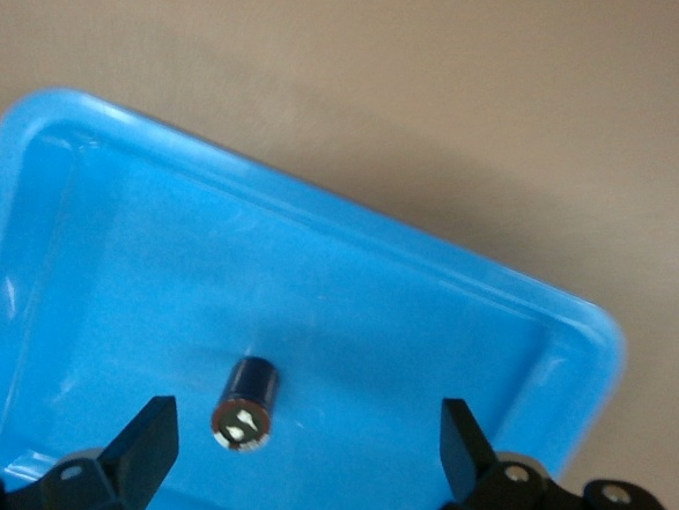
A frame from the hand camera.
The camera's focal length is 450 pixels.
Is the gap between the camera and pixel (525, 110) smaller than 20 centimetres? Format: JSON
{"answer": false}
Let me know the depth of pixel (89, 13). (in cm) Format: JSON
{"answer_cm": 22.4}
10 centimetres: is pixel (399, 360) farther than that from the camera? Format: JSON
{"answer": true}
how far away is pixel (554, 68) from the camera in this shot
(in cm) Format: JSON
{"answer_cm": 23.6}
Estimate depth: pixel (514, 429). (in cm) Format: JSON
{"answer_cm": 27.2}
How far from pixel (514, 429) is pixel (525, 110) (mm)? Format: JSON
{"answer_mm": 187}
